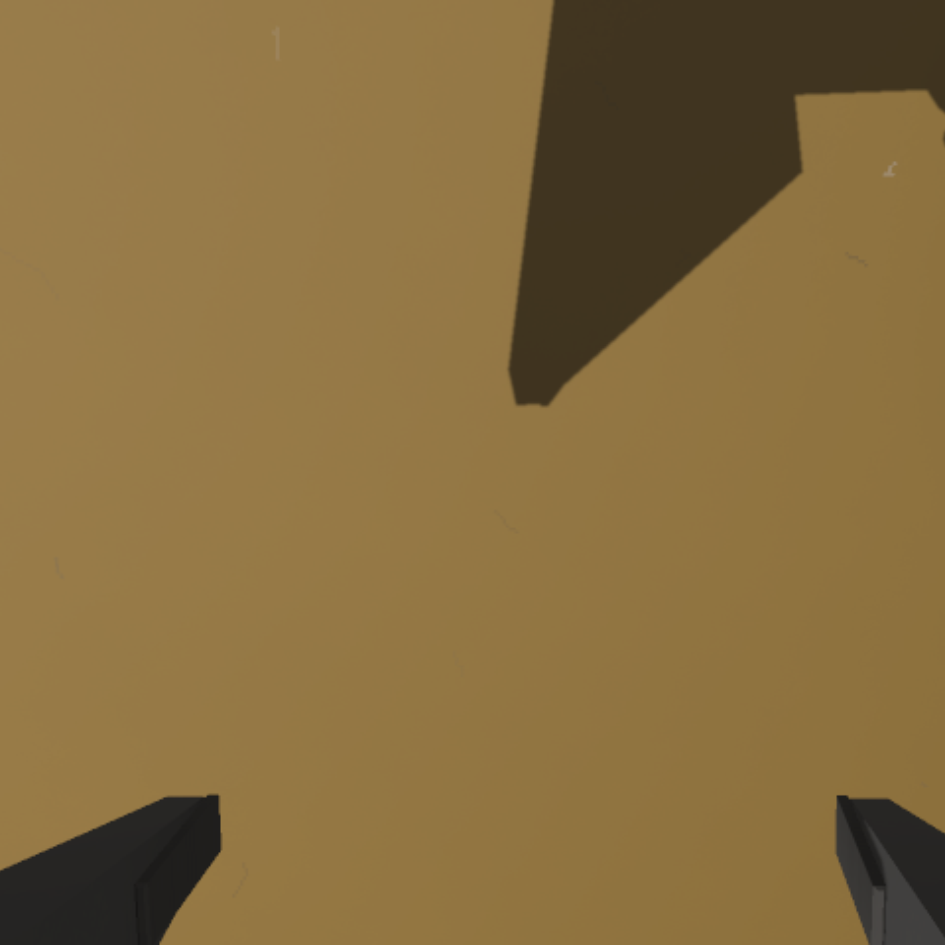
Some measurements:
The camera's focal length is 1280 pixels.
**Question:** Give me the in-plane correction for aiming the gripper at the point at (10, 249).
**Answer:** 85 mm to the left and 65 mm up

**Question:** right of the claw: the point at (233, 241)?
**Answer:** No

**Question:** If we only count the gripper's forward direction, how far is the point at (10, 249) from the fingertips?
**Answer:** 64 mm

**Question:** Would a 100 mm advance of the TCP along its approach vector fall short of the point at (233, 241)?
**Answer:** No

